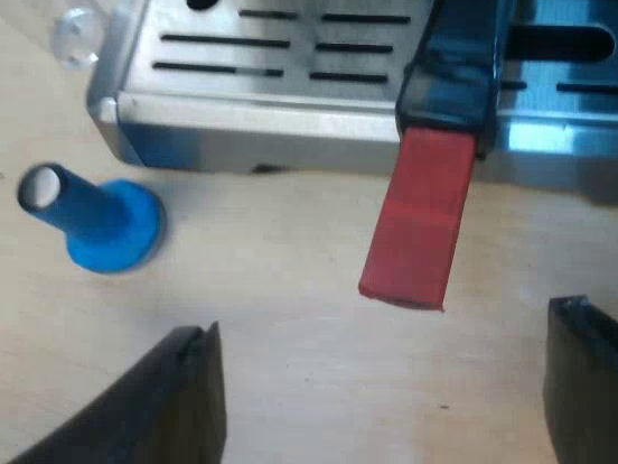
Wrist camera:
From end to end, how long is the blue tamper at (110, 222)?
7.1 cm

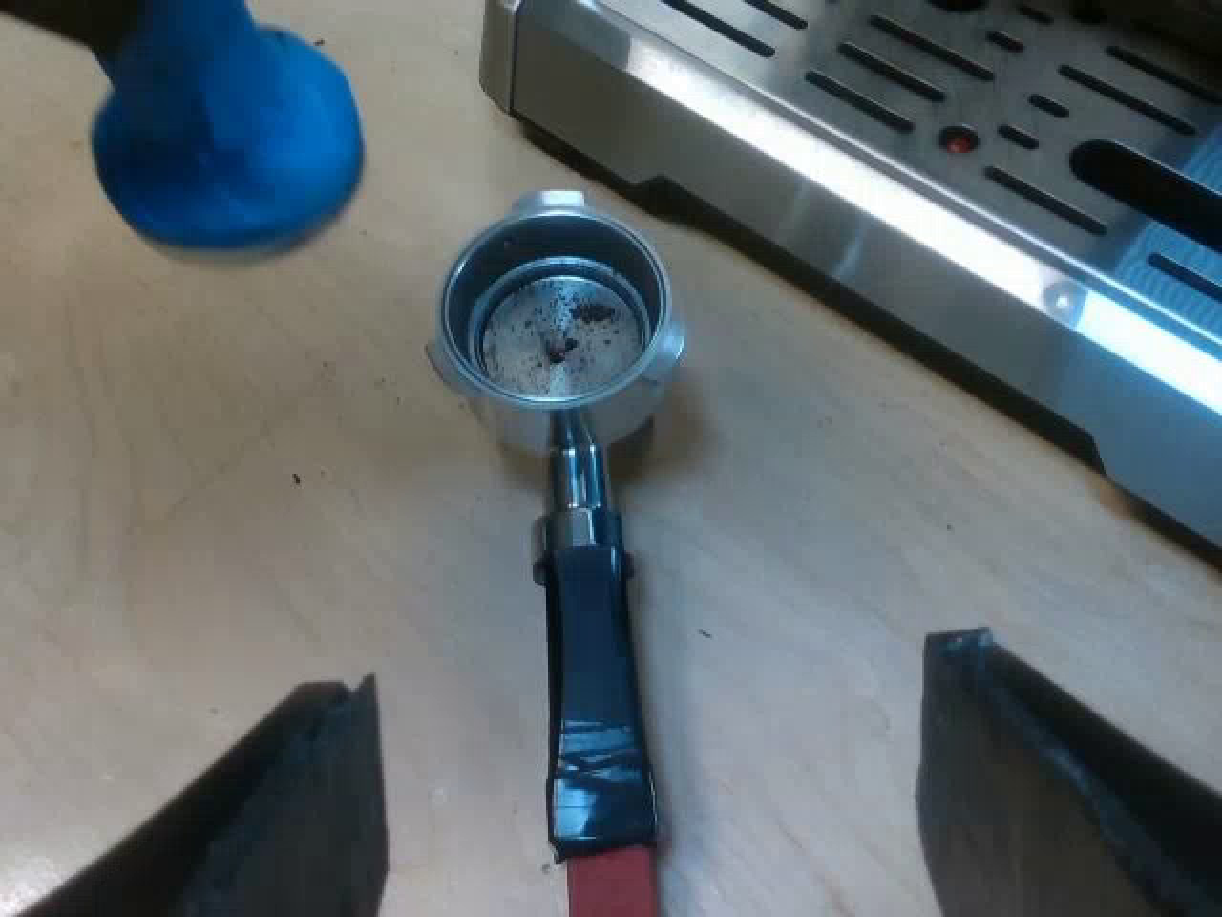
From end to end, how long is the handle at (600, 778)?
7.1 cm

